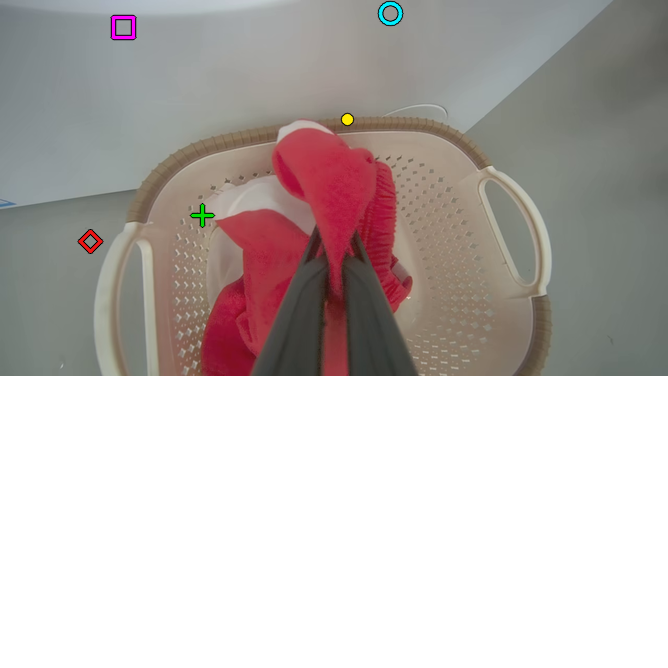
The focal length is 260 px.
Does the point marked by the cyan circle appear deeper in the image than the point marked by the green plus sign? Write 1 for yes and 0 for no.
0

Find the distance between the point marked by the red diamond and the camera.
~11.8 in

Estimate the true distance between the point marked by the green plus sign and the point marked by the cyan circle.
~8.9 in

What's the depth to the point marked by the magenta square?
~5.4 in

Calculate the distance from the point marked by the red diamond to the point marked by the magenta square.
~11.3 in

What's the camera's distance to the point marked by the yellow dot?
~9.2 in

